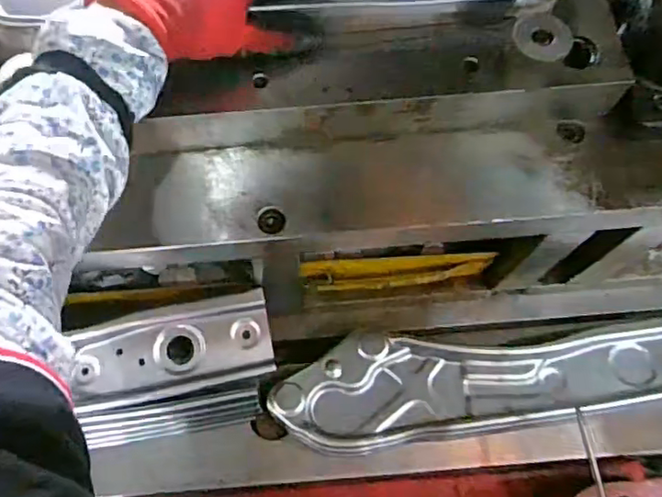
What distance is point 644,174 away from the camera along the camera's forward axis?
505mm

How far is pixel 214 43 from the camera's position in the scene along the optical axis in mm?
404

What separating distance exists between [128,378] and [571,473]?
43.3 cm

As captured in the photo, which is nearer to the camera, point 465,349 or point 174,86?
point 174,86

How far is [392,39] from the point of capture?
0.456 meters

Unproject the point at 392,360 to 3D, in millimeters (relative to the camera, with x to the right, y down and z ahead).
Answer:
(60, 112, 624)

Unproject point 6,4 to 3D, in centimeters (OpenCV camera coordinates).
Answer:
(-24.6, -18.5, 43.5)

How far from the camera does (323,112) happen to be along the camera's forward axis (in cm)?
45.4

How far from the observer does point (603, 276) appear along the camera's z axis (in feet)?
2.171

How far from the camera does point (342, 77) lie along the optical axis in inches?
17.71

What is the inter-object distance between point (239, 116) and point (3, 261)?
24.8 cm

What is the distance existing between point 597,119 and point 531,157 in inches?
2.52

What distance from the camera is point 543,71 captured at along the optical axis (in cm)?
45.5

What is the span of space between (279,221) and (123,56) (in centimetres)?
17.4

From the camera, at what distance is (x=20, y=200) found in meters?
0.274

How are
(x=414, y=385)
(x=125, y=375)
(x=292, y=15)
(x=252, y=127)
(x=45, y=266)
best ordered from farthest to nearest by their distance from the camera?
(x=414, y=385) > (x=125, y=375) > (x=252, y=127) > (x=292, y=15) > (x=45, y=266)

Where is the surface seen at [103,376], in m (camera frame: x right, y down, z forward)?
(-0.203, 0.113, 0.531)

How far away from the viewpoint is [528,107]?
18.42 inches

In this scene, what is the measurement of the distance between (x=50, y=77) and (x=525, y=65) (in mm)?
330

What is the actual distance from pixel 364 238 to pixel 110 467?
0.347m

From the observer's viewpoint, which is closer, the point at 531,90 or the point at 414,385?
the point at 531,90

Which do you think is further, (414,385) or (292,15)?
(414,385)

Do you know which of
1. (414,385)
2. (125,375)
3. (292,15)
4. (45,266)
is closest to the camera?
(45,266)
